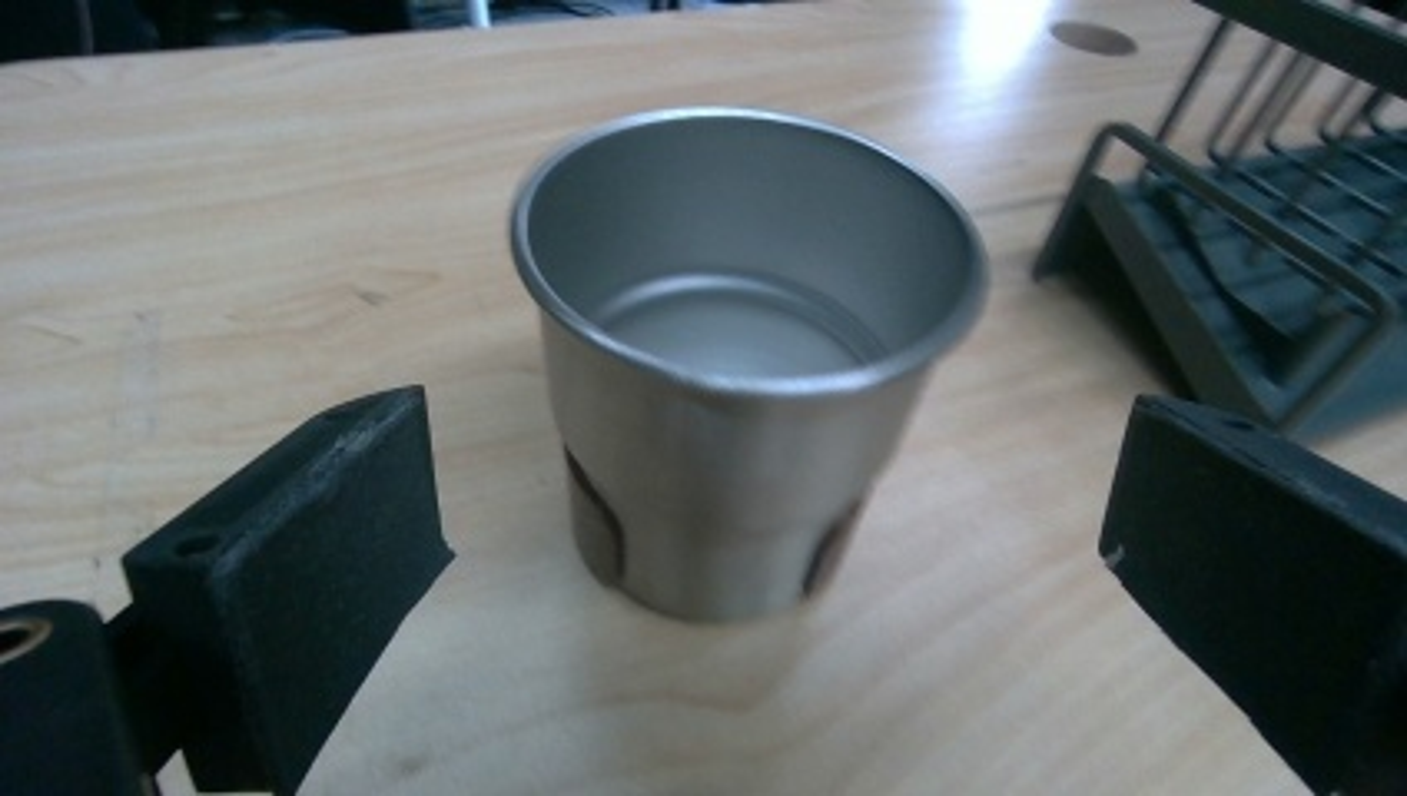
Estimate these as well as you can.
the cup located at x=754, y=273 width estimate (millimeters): 72
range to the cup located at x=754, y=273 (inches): 7
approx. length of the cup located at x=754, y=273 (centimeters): 10
